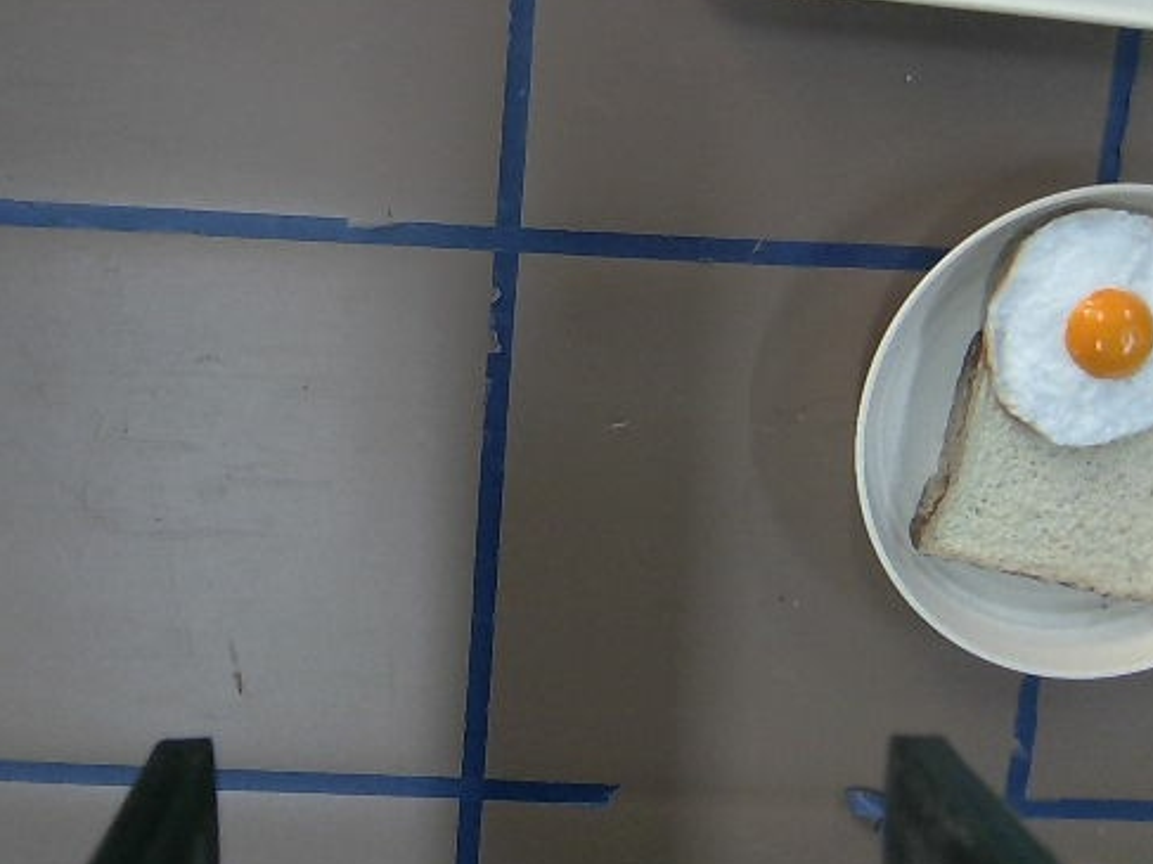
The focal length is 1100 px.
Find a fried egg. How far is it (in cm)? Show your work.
Pixel: (1099, 301)
Edge pixels: (1096, 209), (1096, 443)
Size in pixels = 443 − 209 = 234 px
Actual size ≈ 9.1 cm
Distance from the camera = focal length × actual size ÷ size in pixels = 1100 × 9.1 ÷ 234 = 42.8 cm
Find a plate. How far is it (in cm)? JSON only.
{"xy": [1035, 628], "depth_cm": 45.3}
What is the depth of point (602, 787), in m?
0.477
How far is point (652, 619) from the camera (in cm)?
46.5
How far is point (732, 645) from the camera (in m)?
0.467
